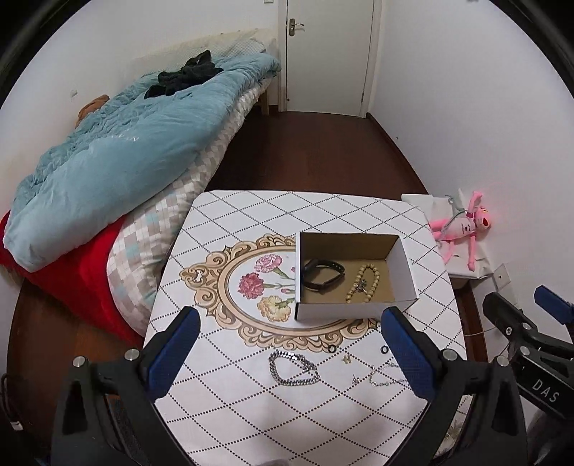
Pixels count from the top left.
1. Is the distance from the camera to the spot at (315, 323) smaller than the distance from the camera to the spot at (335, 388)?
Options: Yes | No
No
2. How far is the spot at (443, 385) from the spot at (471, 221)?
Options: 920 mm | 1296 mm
920 mm
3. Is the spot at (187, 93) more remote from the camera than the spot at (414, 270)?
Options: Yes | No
Yes
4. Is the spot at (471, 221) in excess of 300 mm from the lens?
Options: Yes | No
Yes
